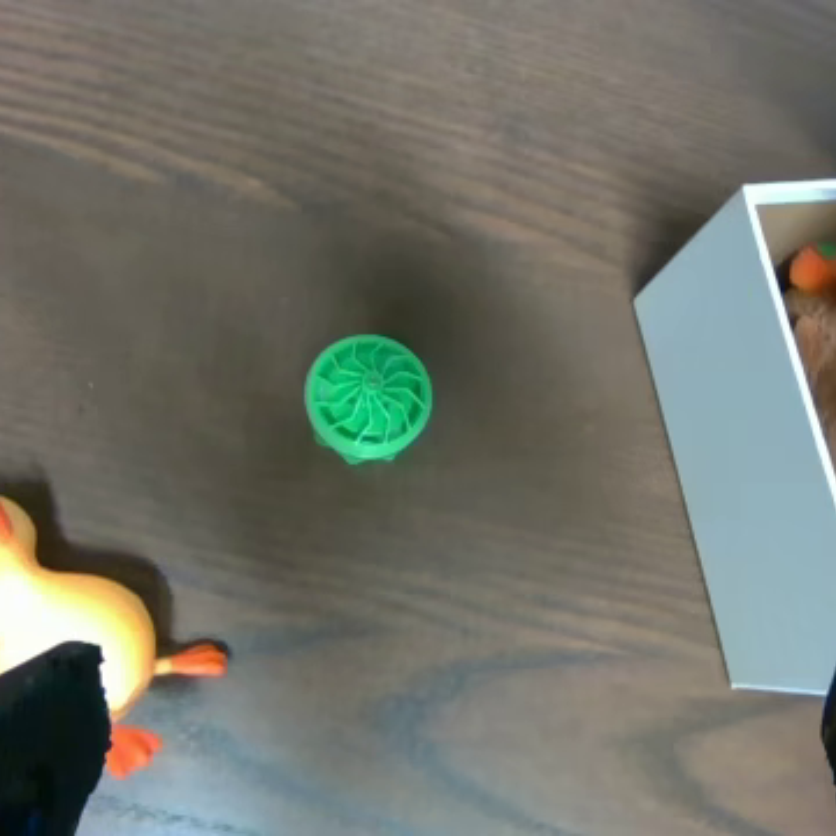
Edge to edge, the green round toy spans 5.0 cm.
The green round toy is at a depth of 30.4 cm.
